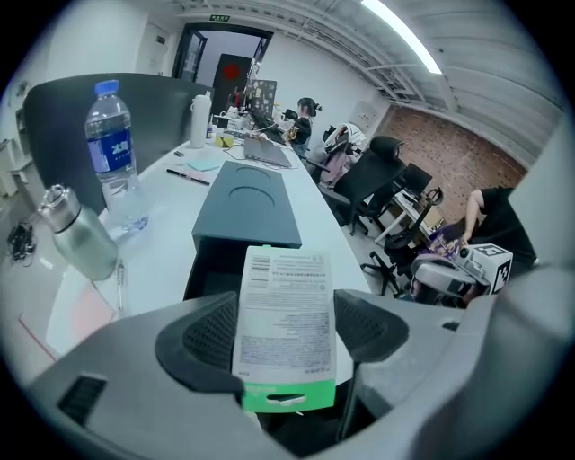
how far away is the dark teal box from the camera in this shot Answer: 0.214 meters
